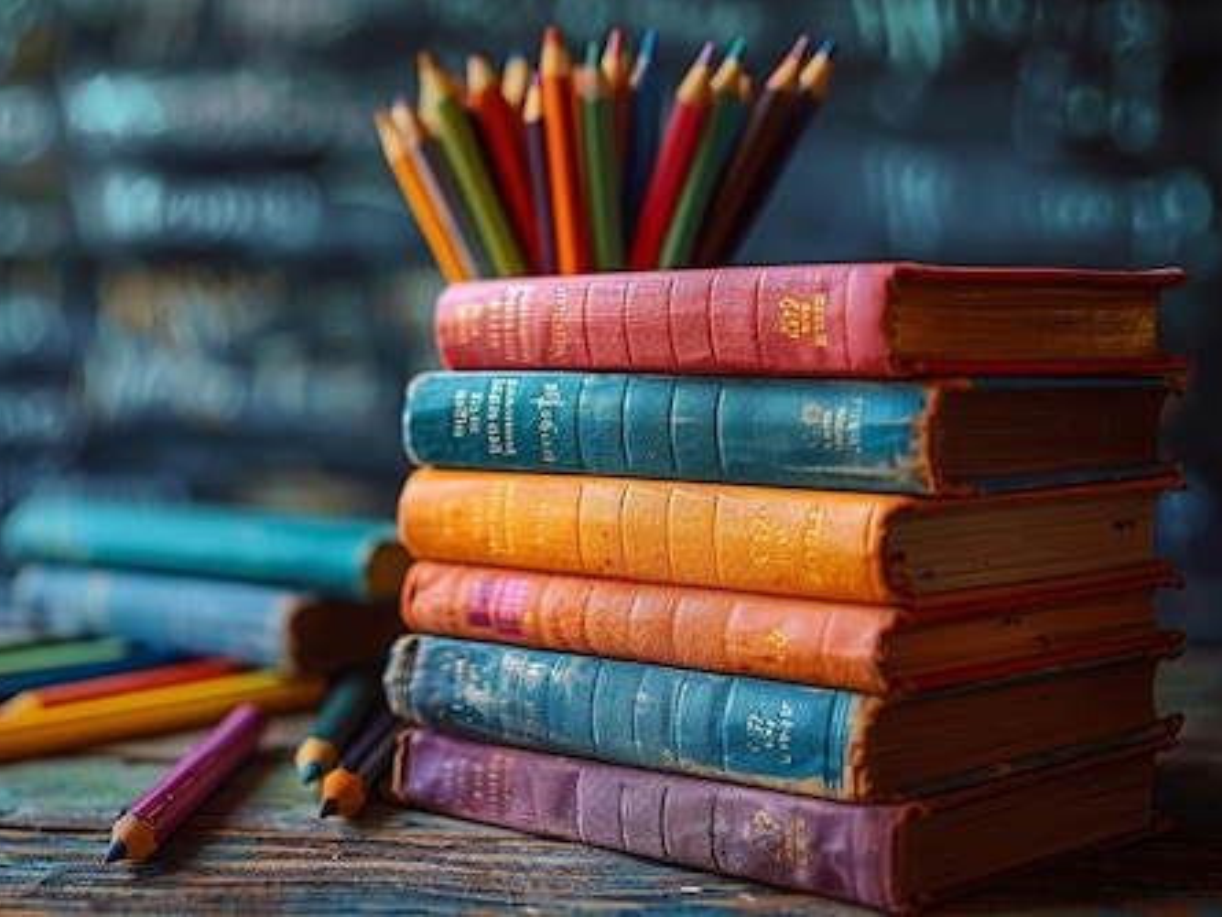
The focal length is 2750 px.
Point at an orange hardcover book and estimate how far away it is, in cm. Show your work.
Location: (786, 534)
Endpoints: (396, 523), (1165, 561)
Size in the image = √((1165 - 396)² + (561 - 523)²) = 770 px
Actual size ≈ 21.6 cm
Depth = focal length × actual size / size in the image = 2750 × 21.6 / 770 = 77.1 cm
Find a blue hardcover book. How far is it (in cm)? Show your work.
Location: (764, 715)
Endpoints: (385, 693), (1149, 726)
Size in the image = √((1149 - 385)² + (726 - 693)²) = 765 px
Actual size ≈ 21.5 cm
Depth = focal length × actual size / size in the image = 2750 × 21.5 / 765 = 77.3 cm
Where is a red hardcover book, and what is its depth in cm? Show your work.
Location: (814, 322)
Endpoints: (435, 322), (1154, 317)
Size in the image = √((1154 - 435)² + (322 - 317)²) = 719 px
Actual size ≈ 19.9 cm
Depth = focal length × actual size / size in the image = 2750 × 19.9 / 719 = 76.1 cm
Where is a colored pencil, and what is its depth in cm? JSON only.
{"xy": [116, 720], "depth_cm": 96.2}
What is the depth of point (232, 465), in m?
1.346
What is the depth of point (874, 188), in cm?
126.0
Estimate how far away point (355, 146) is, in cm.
132.1
